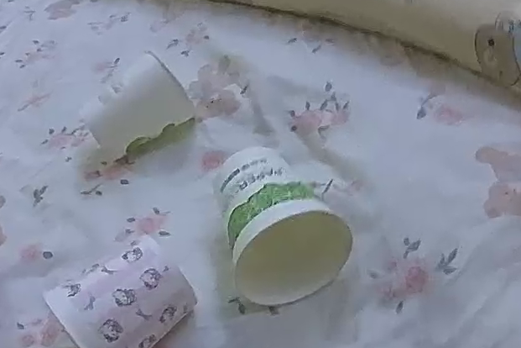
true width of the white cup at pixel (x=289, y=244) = 61 mm
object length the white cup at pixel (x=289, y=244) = 93 mm
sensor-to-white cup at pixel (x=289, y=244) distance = 279 mm
